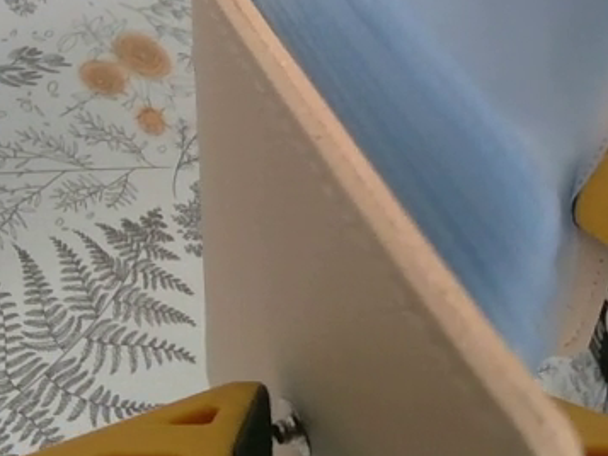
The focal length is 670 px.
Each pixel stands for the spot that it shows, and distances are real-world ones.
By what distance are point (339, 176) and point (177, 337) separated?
0.297 m

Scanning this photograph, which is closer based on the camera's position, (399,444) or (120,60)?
(399,444)

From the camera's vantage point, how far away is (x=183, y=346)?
13.67 inches

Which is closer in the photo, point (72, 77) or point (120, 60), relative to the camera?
point (72, 77)

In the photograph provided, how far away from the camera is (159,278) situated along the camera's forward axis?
36.0 cm

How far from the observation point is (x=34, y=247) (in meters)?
0.328

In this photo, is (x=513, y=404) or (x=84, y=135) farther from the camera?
(x=84, y=135)

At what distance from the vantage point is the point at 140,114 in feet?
1.353

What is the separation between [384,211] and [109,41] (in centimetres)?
40.8

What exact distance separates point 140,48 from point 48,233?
164 millimetres

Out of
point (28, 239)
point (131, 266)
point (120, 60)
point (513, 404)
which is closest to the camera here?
point (513, 404)

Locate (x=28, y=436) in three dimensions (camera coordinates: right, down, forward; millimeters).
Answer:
(-110, 83, 284)

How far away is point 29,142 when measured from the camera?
0.356 metres

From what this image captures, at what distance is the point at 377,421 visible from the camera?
0.074m

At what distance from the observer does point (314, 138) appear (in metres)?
0.067

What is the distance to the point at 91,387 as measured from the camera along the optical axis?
31.0cm

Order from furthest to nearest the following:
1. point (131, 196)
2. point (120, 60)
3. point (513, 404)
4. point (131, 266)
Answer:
1. point (120, 60)
2. point (131, 196)
3. point (131, 266)
4. point (513, 404)

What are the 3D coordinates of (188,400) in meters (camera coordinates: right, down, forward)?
(-0.014, 0.021, 0.086)

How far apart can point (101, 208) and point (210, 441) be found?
0.304m

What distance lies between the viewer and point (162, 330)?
345mm

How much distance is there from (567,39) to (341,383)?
0.070m

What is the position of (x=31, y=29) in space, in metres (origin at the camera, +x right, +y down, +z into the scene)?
(-0.161, -0.118, 0.396)

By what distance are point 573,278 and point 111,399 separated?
234 mm
